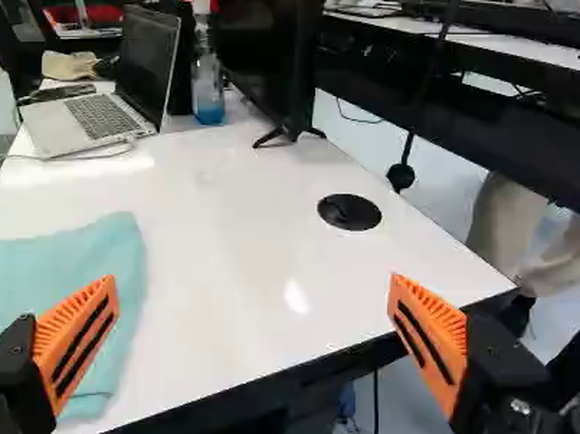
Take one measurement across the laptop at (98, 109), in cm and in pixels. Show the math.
True span ≈ 33.3 cm
Endpoints: (49, 157), (179, 34)
Apparent span = √((179 - 49)² + (157 - 34)²) = 179 px
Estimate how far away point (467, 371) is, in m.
0.113
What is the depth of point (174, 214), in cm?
48.6
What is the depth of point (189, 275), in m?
0.390
